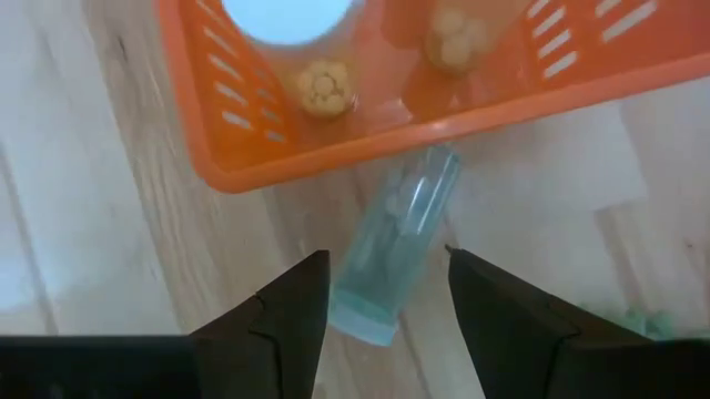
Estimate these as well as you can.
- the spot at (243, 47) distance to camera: 101 millimetres
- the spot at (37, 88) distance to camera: 134 millimetres
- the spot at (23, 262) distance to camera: 132 millimetres
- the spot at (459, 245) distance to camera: 128 millimetres
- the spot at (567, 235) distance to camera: 127 millimetres
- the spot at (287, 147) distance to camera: 117 millimetres
